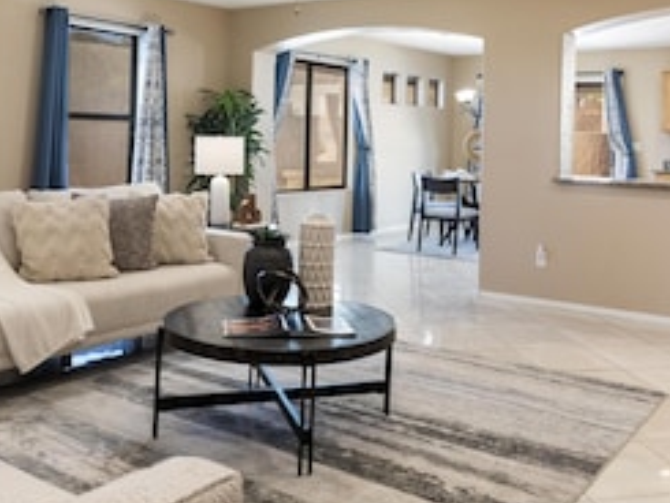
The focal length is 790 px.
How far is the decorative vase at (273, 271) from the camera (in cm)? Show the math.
Edge pixels: (258, 228), (275, 312)
Real span ~ 35.9 cm
Apparent span = sqrt((275 - 258)**2 + (312 - 228)**2) = 86 px
Distance from the camera = focal length * real span / apparent span = 790 * 35.9 / 86 = 329.8 cm
